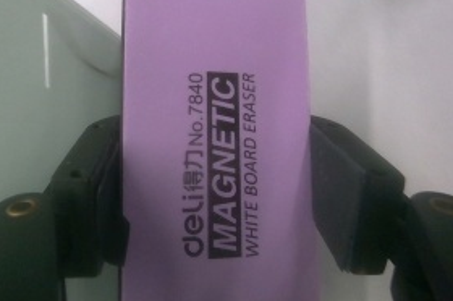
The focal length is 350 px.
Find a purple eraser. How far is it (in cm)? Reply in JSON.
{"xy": [222, 256], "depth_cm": 7.7}
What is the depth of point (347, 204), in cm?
6.9
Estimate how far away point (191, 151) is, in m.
0.079
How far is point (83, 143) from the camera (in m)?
0.081
